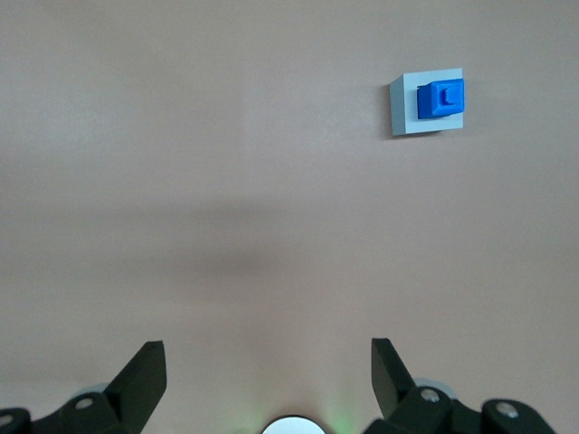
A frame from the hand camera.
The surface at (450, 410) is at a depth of 89 mm.
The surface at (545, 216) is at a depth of 651 mm.
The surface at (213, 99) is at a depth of 618 mm.
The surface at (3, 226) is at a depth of 660 mm.
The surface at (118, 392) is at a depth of 106 mm.
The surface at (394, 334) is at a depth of 696 mm.
